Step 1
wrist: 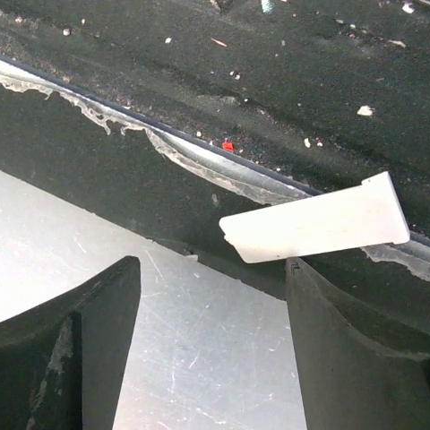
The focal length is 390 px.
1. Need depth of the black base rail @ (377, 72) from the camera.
0.108 meters.
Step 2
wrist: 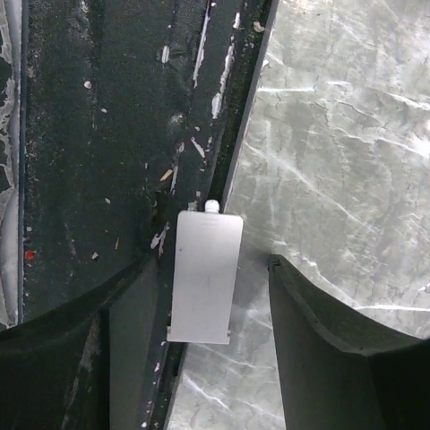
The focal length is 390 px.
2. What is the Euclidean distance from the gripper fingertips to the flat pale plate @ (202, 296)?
0.017 meters.
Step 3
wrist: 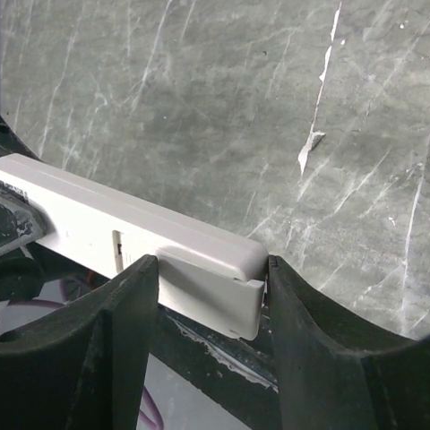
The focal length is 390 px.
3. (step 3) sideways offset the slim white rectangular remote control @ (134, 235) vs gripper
0.030 meters left.
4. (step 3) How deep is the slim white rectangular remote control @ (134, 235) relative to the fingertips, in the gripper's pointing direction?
0.010 meters.
